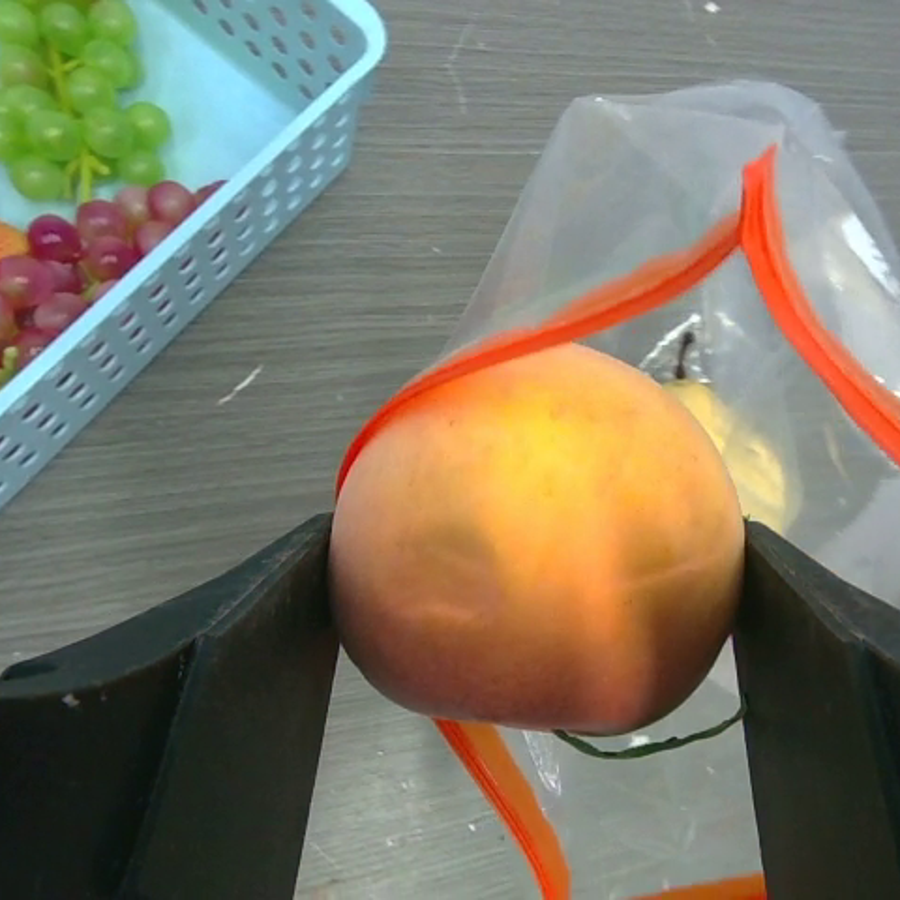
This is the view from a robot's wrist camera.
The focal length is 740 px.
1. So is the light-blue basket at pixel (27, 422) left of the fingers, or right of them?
Left, judging by the image.
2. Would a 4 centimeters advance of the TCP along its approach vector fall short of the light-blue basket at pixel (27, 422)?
yes
